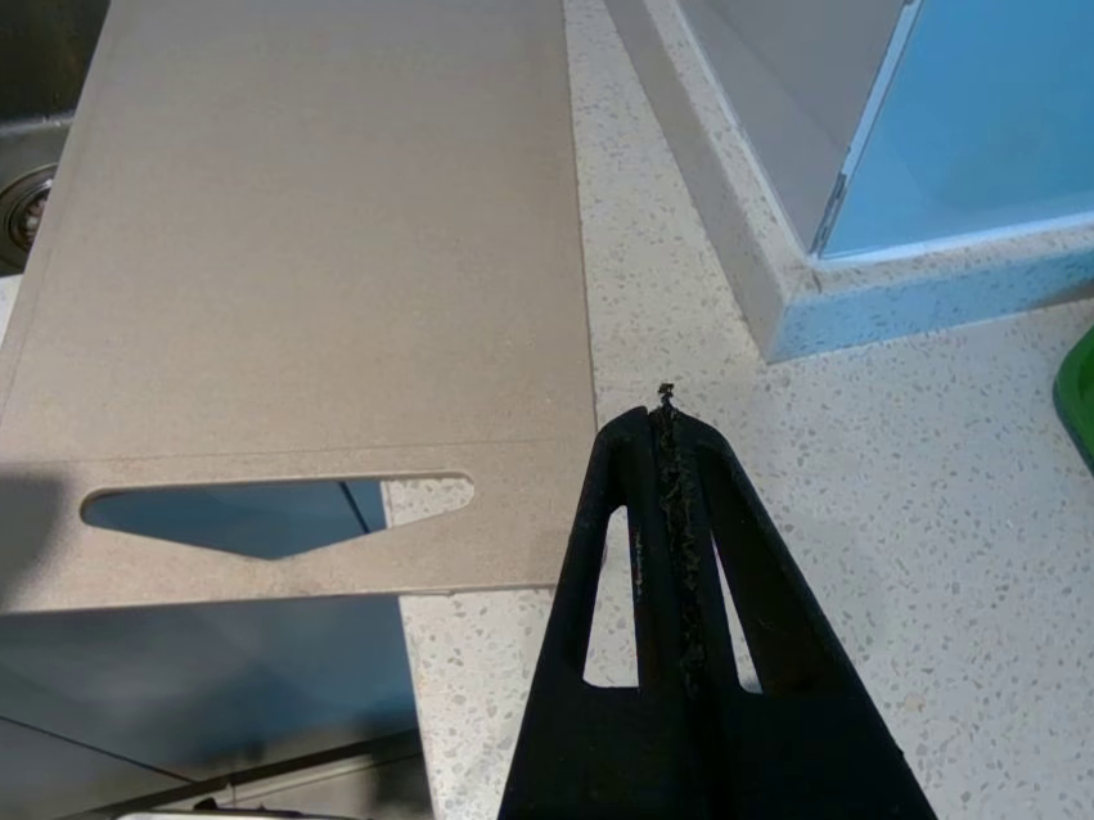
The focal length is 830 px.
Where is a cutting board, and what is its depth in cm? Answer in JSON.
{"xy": [307, 256], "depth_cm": 38.2}
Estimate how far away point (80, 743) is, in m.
0.78
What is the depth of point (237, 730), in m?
0.88
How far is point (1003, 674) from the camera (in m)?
0.30
